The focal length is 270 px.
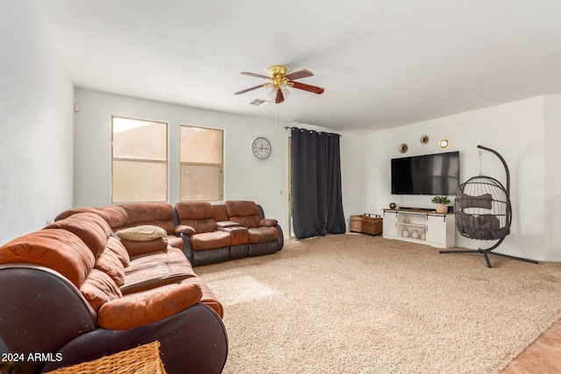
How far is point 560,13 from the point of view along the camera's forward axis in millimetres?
2199

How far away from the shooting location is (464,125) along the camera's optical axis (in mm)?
5109

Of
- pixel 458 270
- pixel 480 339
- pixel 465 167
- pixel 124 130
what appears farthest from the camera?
pixel 465 167

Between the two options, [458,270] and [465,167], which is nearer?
[458,270]

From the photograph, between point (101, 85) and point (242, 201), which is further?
point (242, 201)

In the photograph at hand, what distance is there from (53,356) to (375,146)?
270 inches

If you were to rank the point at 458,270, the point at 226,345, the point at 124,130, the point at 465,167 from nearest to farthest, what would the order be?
the point at 226,345
the point at 458,270
the point at 124,130
the point at 465,167

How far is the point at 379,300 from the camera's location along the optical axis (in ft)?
8.81

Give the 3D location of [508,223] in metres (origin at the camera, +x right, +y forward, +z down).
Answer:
(3.41, 4.09, 0.55)

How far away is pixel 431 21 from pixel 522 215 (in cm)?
383

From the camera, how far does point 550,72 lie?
10.9ft

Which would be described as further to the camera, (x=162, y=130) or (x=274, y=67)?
(x=162, y=130)

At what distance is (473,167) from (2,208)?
6.16 m

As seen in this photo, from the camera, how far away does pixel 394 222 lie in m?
5.93

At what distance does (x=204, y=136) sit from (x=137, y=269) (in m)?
3.16

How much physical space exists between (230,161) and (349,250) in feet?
8.97

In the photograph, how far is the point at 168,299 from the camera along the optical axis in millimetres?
1330

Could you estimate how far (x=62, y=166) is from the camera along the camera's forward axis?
3.11m

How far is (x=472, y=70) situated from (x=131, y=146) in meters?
4.86

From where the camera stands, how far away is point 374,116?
5.34 metres

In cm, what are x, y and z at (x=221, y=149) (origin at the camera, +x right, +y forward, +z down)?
(-113, 520, -72)

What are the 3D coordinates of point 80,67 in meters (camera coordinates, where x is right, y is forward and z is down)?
(-2.37, 3.23, -1.41)

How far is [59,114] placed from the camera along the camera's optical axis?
2883mm
